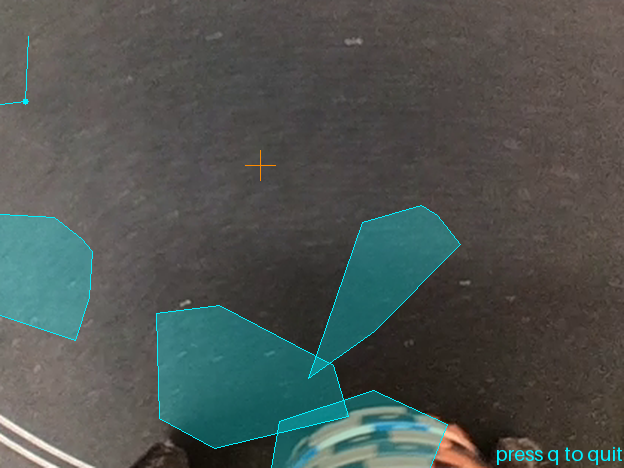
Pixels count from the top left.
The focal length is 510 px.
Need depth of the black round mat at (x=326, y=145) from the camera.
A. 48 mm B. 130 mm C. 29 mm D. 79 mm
D. 79 mm
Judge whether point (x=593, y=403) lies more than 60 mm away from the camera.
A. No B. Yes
B. Yes
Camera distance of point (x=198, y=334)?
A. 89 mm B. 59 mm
A. 89 mm
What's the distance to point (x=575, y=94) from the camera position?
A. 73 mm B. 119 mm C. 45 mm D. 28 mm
A. 73 mm
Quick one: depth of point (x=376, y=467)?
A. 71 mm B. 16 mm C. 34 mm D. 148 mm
A. 71 mm
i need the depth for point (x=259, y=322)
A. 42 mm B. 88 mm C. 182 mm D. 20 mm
B. 88 mm
